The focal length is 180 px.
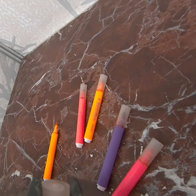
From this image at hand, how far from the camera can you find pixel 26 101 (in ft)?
1.932

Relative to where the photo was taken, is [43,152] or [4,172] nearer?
[43,152]

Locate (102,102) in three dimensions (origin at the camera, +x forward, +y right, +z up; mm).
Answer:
(371, 6, -8)

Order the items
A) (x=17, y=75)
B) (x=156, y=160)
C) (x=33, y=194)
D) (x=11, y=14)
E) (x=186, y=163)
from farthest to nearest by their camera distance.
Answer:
(x=17, y=75)
(x=11, y=14)
(x=156, y=160)
(x=186, y=163)
(x=33, y=194)

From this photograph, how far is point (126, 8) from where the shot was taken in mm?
431

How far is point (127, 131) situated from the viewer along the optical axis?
316 mm

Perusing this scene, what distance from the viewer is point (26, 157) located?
1.524 ft

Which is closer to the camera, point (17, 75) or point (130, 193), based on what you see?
point (130, 193)

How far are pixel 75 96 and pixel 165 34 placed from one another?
216 millimetres

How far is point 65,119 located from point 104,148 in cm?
13.5

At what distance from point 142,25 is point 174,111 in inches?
7.20

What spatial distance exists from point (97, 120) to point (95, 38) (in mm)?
215

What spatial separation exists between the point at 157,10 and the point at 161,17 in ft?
0.072

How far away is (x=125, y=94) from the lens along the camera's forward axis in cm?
34.5

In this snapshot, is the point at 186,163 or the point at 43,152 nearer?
the point at 186,163

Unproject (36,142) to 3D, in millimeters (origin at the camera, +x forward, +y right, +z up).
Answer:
(462, -169, -113)

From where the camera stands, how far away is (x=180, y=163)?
0.258 m

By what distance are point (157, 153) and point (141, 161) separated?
0.99 inches

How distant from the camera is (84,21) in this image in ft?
1.752

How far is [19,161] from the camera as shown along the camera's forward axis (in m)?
0.478

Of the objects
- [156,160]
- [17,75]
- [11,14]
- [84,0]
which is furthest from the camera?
[17,75]

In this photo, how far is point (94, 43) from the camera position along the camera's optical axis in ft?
1.509

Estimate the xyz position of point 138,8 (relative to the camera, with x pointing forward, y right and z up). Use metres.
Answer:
(0.407, 0.083, 0.183)
